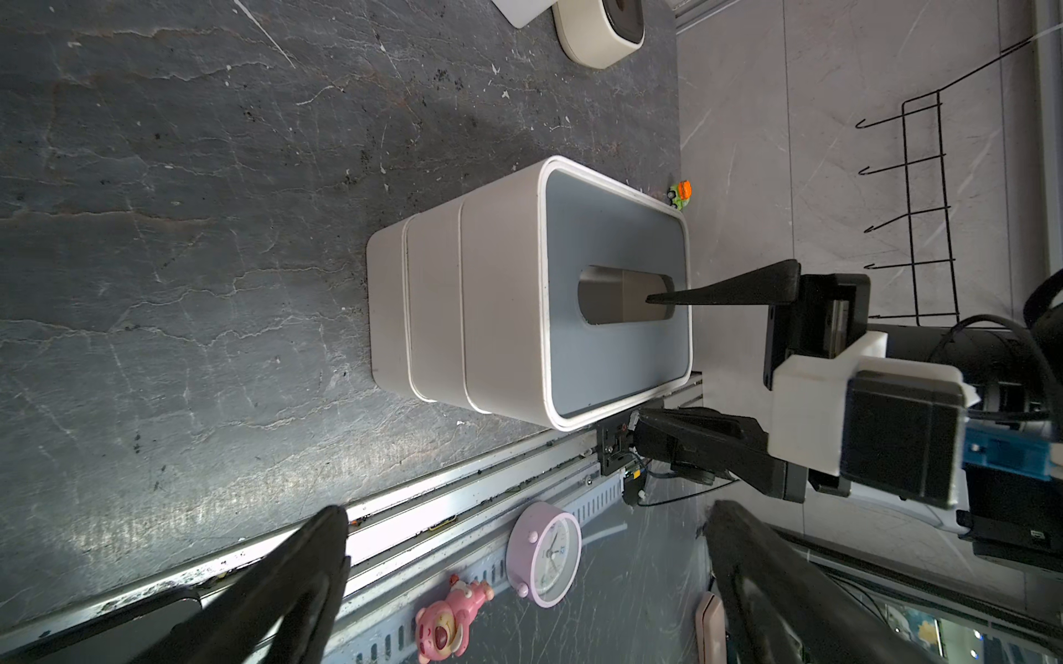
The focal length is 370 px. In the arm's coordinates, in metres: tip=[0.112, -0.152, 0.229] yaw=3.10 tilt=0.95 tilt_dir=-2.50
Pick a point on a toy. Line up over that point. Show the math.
Toy: at (444, 621)
Where the gripper would land: (284, 416)
Error right in the image ≈ 0.105 m
Error up in the image ≈ -0.158 m
Image right, in the arm's axes = (cos(yaw), sin(yaw)) = (cos(3.10), sin(3.10)) = (-0.999, 0.042)
Image up, in the arm's axes = (-sin(yaw), cos(yaw)) = (-0.042, -0.999)
Move = error right × image right + error up × image up = 0.105 × (-0.999, 0.042) + (-0.158) × (-0.042, -0.999) = (-0.098, 0.162) m
New position = tip + move = (0.112, -0.152) + (-0.098, 0.162) = (0.014, 0.010) m
Distance to move = √((-0.098)² + 0.162²) = 0.189 m
Lined up before moving (within 0.02 m)? 0.189 ≥ 0.02, so no
